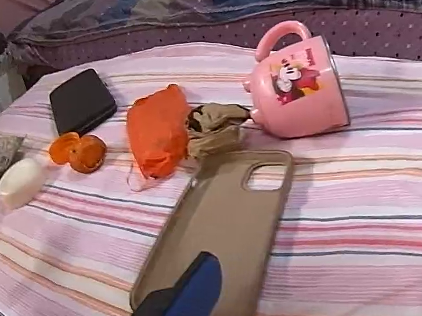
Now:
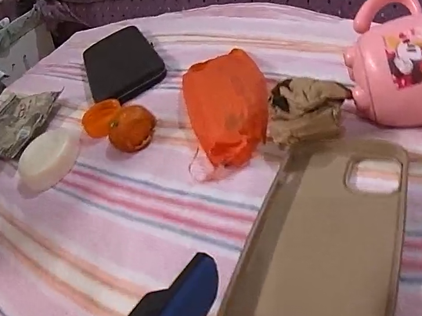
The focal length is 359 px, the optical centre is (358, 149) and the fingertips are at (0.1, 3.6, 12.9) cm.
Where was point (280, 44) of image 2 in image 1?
[207, 78]
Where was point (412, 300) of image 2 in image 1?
[281, 270]
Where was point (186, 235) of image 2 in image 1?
[122, 230]
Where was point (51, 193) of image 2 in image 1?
[25, 209]
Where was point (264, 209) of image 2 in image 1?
[177, 207]
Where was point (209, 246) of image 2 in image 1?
[137, 236]
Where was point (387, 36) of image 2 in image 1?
[273, 62]
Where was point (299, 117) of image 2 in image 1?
[206, 135]
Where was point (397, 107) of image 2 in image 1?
[283, 120]
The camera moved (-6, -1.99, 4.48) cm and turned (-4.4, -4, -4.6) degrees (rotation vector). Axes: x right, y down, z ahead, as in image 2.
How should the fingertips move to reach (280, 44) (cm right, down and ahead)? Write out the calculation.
Same point in image 1: (207, 78)
Lens distortion: too large to triangulate
Estimated depth: about 32.7 cm
Right of the camera: about -7.5 cm
Down from the camera: about -10.0 cm
From the fingertips = (right, down, depth) - fingertips = (-7.5, -10.0, 32.7) - (0.1, 3.6, 12.9) = (-7.6, -13.6, 19.8) cm
Between the fingers? no
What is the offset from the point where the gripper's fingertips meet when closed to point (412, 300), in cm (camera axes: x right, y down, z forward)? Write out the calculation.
Same point in image 1: (281, 270)
Lens distortion: too large to triangulate
Estimated depth: about 15.4 cm
Right of the camera: about 2.5 cm
Down from the camera: about 7.0 cm
From the fingertips = (right, down, depth) - fingertips = (2.5, 7.0, 15.4) - (0.1, 3.6, 12.9) = (2.4, 3.4, 2.5) cm
Between the fingers? no
